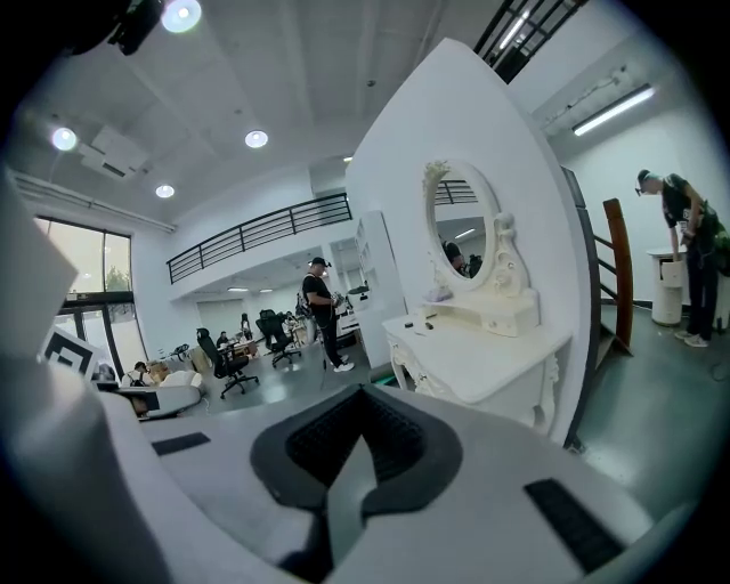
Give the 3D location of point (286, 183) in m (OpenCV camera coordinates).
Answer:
(-2.156, -3.215, 4.004)

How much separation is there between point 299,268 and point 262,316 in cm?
261.7

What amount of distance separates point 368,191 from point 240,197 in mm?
4234

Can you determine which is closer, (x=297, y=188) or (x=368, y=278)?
(x=368, y=278)

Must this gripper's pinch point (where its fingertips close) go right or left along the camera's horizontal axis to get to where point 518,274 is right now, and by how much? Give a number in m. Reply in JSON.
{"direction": "right", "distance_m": 0.550}

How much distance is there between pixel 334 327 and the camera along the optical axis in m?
2.335

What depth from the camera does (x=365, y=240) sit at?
199.4 centimetres

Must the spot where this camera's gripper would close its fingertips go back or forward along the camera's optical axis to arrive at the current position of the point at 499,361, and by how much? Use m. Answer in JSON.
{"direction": "forward", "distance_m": 0.280}

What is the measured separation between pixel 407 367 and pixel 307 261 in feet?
15.263

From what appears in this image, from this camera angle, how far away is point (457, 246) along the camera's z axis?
0.866 m

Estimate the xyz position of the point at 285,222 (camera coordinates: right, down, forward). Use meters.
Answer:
(-2.040, -1.967, 4.008)

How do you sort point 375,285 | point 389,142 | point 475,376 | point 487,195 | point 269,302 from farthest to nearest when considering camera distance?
point 269,302, point 375,285, point 389,142, point 487,195, point 475,376

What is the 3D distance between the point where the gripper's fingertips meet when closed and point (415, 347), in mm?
620

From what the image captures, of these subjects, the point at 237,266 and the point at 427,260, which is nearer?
the point at 427,260

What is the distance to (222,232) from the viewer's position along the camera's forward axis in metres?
3.761

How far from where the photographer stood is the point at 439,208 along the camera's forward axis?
2.937 ft

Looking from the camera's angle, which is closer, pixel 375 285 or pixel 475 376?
pixel 475 376

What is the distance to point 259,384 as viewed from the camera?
2295 millimetres

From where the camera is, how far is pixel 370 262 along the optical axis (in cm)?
210.4

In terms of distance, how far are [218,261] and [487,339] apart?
5.587 m

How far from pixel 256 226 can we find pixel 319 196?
188.2 cm

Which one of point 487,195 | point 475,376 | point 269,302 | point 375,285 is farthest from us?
point 269,302

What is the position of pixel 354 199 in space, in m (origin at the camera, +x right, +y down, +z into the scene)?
(-0.217, -2.035, 3.207)

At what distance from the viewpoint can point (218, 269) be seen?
3.794 metres

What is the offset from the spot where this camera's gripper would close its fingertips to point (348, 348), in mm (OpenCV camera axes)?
(-294, 856, 2987)

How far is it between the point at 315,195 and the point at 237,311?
4370 mm

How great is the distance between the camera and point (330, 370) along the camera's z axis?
2.374 metres
